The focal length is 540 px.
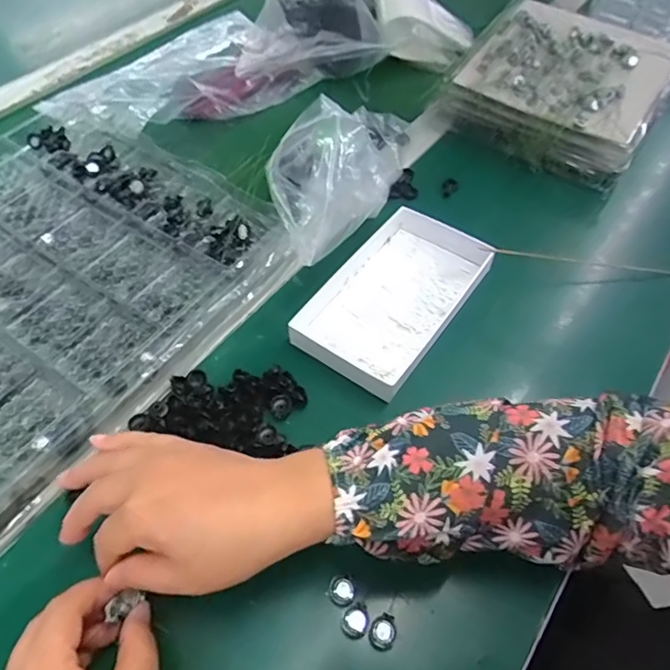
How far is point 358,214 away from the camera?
0.465 m

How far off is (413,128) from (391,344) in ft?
0.934

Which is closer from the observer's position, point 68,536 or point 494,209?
point 68,536

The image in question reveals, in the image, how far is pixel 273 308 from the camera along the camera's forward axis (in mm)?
479

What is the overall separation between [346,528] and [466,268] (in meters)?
0.297

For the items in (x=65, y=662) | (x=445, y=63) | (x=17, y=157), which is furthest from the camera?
(x=445, y=63)

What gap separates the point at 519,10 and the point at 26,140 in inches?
22.83

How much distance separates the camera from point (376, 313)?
462mm

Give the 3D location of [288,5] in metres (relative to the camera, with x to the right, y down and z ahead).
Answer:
(-0.057, -0.408, 0.669)

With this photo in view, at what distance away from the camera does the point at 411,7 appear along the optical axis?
28.13 inches

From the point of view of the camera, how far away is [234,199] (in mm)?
487

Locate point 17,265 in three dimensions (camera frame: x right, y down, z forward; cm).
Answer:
(-27.1, -5.9, 46.1)

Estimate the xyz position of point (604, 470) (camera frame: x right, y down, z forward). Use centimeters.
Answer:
(14.9, 7.5, 29.9)

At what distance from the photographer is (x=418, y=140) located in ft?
2.046

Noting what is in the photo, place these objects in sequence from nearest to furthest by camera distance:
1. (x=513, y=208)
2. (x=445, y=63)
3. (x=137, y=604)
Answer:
(x=137, y=604) → (x=513, y=208) → (x=445, y=63)

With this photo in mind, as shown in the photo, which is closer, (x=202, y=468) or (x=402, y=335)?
(x=202, y=468)

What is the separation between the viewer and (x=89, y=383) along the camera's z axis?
38.7 centimetres

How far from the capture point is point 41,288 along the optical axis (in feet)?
1.461

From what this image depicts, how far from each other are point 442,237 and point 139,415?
1.013ft

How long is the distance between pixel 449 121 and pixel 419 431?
44.2cm

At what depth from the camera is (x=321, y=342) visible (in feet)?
1.474

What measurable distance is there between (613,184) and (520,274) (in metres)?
0.165

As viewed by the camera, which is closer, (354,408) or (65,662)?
(65,662)
